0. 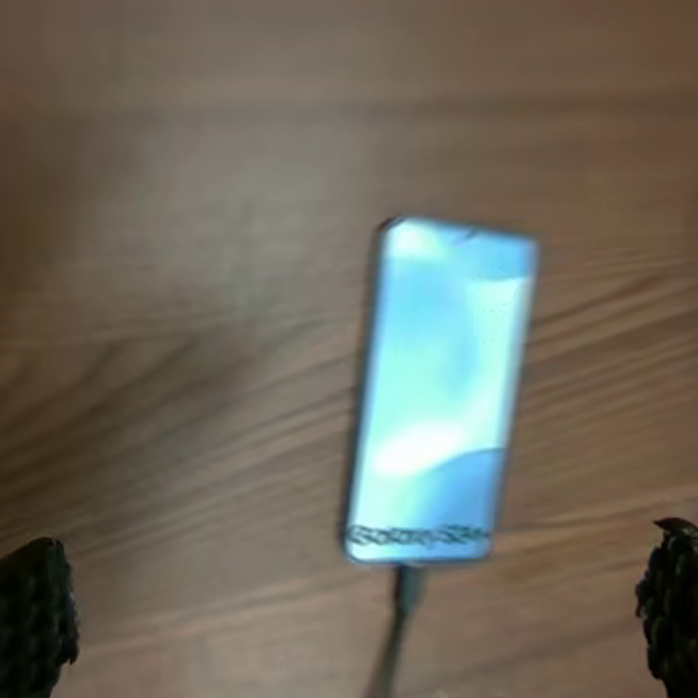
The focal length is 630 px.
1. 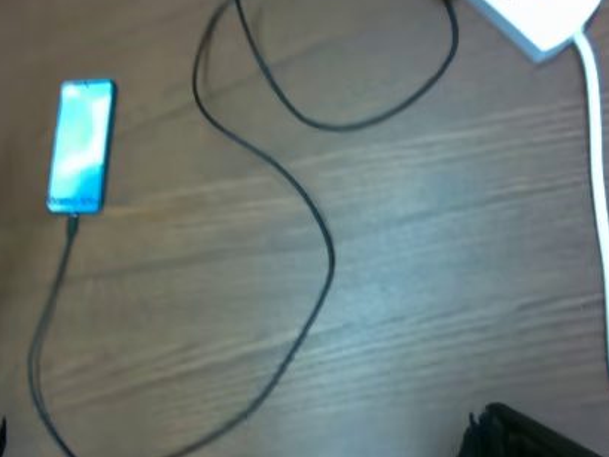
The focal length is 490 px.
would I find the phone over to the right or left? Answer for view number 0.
right
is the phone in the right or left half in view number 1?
left
